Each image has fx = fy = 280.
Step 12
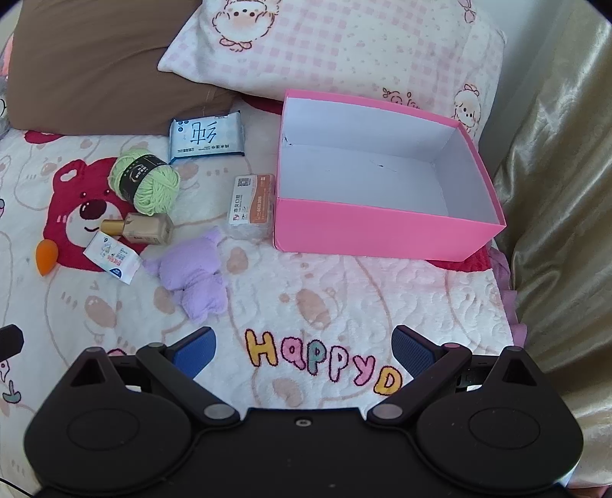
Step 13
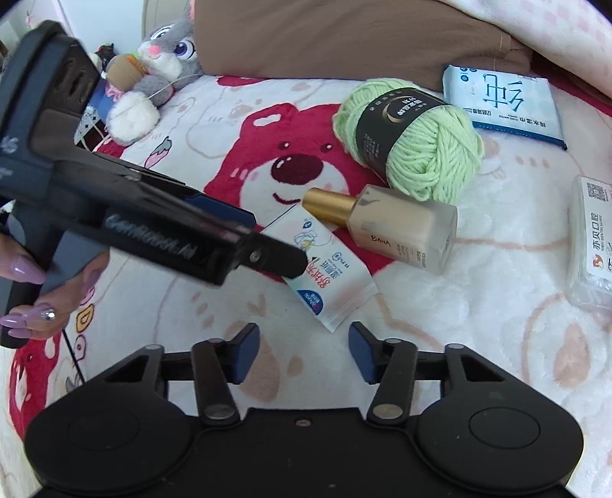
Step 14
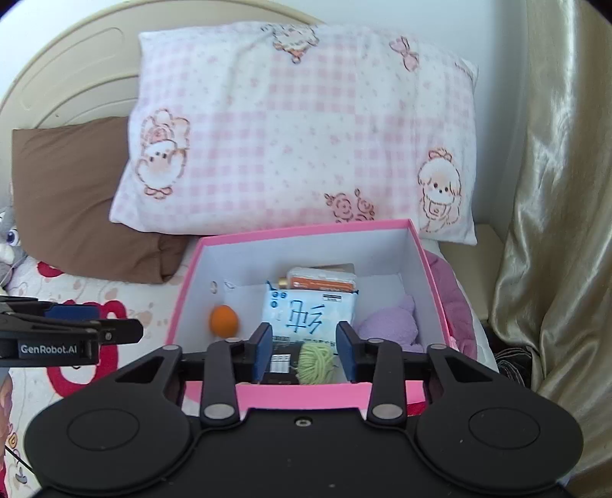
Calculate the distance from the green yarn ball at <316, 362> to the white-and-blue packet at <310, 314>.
8 cm.
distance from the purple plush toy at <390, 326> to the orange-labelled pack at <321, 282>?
10 cm.
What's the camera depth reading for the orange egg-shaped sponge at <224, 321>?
38 cm.
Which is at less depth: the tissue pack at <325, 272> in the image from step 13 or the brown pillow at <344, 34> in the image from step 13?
The tissue pack.
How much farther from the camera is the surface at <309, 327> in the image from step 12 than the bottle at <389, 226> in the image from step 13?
16 cm.
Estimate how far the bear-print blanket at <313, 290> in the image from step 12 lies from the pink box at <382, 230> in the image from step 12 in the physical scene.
11 cm.
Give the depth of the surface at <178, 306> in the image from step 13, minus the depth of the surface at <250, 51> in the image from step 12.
-13 cm.
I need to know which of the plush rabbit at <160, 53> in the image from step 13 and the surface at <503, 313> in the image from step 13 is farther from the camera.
The plush rabbit at <160, 53> in the image from step 13.
